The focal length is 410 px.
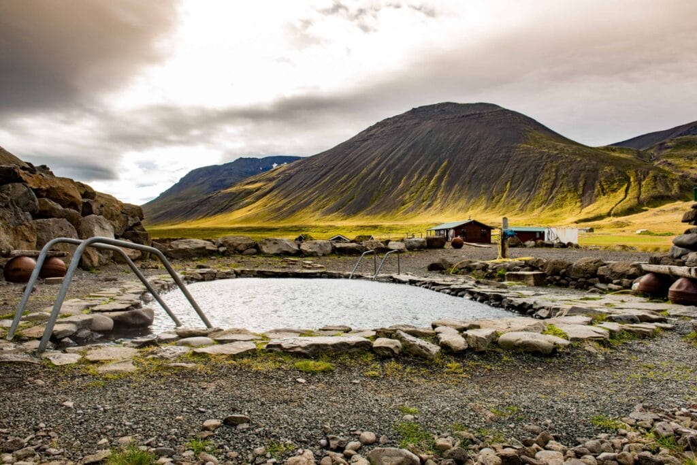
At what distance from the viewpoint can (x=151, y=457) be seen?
3.13m

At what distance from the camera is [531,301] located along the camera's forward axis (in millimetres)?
11367

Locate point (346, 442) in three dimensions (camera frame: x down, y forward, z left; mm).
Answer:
(1799, 3521, 15)

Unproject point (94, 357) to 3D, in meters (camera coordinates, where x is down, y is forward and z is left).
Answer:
(1.68, 5.51, 3.40)

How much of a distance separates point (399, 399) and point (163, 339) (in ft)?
13.5

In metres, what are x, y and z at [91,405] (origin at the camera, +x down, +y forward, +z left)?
(1.71, 4.06, 2.54)

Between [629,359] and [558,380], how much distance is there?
63.9 inches

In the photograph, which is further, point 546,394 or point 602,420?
point 546,394

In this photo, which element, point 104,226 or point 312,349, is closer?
point 312,349

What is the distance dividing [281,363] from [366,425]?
197cm

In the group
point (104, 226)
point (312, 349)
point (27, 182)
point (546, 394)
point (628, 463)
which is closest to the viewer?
point (628, 463)

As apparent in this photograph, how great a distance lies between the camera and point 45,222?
17.3 m

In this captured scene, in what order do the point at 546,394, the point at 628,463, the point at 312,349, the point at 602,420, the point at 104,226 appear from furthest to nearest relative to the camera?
the point at 104,226 → the point at 312,349 → the point at 546,394 → the point at 602,420 → the point at 628,463

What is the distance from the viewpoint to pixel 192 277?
62.2 ft

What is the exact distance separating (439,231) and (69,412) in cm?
7599

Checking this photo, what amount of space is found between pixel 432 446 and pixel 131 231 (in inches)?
980

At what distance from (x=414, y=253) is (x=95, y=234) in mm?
20097

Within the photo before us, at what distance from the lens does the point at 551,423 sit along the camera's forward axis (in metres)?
3.96

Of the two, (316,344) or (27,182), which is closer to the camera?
(316,344)

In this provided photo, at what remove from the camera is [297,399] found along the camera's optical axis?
4387 millimetres

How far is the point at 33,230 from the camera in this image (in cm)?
1642

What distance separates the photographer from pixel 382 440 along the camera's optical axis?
3535 mm

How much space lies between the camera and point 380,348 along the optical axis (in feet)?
19.6
